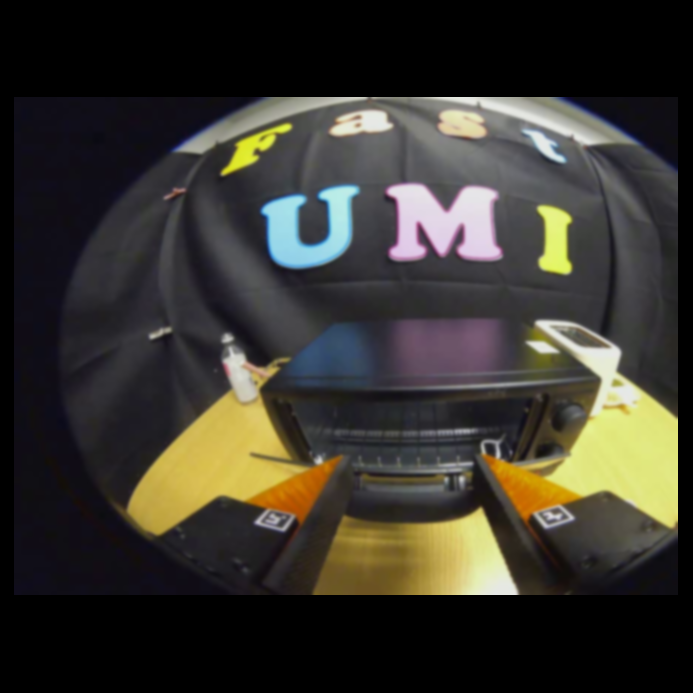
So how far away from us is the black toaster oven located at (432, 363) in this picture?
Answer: 21.7 cm.
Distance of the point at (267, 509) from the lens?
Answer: 7.3 cm.
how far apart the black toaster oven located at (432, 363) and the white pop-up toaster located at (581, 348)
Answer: 28.8 cm.
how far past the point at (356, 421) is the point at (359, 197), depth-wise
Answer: 28.3 cm.
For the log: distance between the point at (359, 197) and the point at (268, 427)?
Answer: 76.3 cm.
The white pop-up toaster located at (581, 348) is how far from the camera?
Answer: 25.2 cm.
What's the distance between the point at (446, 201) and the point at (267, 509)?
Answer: 84.5 cm.
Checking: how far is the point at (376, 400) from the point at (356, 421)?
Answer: 18.3 cm.
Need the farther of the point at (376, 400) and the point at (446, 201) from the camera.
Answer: The point at (446, 201).
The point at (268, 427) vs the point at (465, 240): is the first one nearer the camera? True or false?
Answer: True.
